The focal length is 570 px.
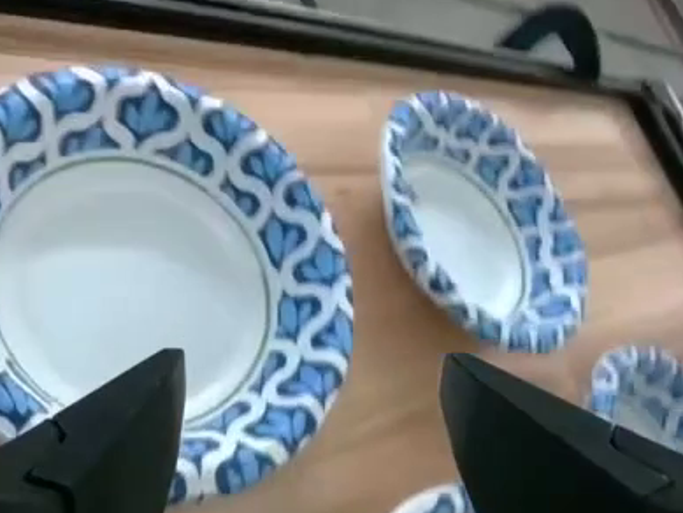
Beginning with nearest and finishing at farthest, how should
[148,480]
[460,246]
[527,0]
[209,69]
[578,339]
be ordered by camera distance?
[148,480] < [209,69] < [460,246] < [578,339] < [527,0]

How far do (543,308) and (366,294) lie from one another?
0.13 metres

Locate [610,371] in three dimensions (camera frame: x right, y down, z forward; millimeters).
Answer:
(177, 77, 398)

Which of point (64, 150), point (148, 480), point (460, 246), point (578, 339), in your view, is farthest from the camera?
point (578, 339)

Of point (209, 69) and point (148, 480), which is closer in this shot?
point (148, 480)

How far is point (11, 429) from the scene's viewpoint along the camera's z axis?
16.2 centimetres

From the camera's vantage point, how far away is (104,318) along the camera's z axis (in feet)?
0.78

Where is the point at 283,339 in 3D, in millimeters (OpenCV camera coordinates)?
(-28, 40, 271)

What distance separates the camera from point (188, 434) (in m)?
0.22

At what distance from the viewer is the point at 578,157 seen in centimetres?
60.1

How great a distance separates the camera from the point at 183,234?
28.0 centimetres

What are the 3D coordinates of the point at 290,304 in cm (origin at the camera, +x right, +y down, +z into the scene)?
(-2.6, 2.4, 27.9)

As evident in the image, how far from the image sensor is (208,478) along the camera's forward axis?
0.646ft

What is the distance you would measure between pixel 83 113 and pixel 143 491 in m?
0.21

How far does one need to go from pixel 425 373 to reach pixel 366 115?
0.19 m

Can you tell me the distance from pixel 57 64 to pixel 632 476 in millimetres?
300

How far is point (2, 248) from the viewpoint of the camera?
0.733ft

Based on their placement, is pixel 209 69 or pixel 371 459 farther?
pixel 209 69

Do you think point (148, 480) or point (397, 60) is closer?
point (148, 480)

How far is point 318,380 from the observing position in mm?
246

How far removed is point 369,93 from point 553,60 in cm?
29.8

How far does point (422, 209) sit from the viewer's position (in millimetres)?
403

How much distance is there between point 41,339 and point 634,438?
0.707 ft
